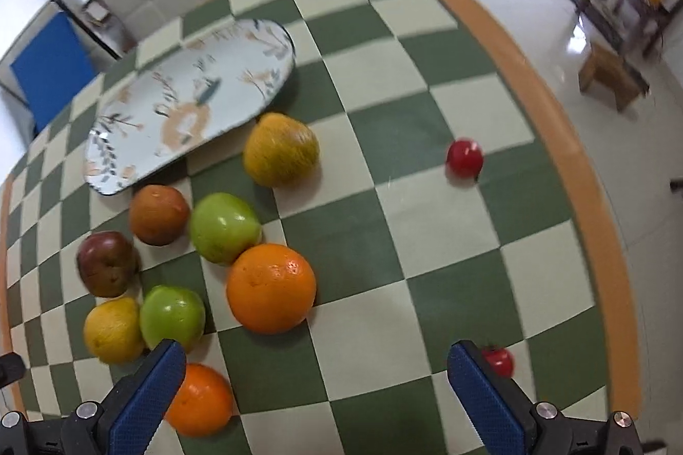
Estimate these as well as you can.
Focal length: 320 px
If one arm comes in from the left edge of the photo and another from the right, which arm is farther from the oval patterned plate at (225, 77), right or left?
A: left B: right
B
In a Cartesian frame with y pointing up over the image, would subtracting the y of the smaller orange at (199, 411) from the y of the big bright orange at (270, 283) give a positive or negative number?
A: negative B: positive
B
